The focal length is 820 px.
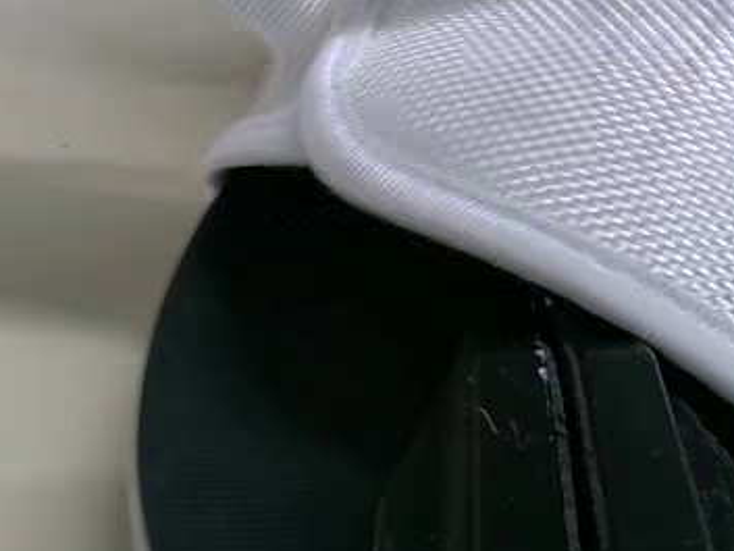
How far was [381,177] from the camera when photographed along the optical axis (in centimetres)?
9.4

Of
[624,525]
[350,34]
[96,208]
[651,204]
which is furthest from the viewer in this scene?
[96,208]

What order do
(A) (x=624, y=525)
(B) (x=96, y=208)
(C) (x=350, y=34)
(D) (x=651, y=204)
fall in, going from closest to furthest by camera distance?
(A) (x=624, y=525) → (D) (x=651, y=204) → (C) (x=350, y=34) → (B) (x=96, y=208)

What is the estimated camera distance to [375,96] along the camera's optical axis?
0.100 m

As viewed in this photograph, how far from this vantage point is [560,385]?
6.7 centimetres

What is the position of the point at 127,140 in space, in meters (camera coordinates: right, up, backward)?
(-0.047, 0.027, -0.171)

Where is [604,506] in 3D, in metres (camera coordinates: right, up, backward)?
(0.017, -0.017, -0.059)

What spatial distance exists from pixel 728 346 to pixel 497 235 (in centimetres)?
2.6

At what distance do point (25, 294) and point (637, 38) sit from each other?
0.106 metres

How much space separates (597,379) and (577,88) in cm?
3.7

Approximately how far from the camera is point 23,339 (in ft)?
0.448

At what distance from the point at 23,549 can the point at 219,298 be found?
0.041m

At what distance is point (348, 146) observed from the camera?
0.319 feet

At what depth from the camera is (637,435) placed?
6.3 cm

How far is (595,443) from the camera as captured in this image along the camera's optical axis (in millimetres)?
63

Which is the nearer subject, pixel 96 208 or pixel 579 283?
pixel 579 283

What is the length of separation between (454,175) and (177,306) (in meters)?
0.057

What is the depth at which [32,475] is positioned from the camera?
0.119 m

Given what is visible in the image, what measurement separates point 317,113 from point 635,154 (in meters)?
0.039

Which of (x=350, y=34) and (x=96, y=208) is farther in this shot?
(x=96, y=208)

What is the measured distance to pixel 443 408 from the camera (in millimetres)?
71

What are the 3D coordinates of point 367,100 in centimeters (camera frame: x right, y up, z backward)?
(0.0, 2.1, -10.0)

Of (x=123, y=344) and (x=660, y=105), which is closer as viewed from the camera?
(x=660, y=105)
